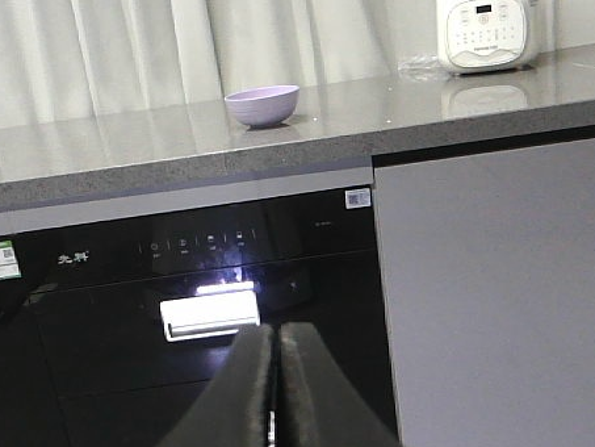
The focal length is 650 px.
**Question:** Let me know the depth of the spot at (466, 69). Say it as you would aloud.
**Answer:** one hundred thirty-five centimetres

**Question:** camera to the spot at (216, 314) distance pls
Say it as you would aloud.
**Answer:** one hundred eleven centimetres

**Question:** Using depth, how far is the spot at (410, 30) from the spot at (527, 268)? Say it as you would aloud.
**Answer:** seventy-four centimetres

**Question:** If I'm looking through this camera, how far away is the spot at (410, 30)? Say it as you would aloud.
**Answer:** one hundred fifty-eight centimetres

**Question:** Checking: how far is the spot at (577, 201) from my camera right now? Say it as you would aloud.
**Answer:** one hundred four centimetres

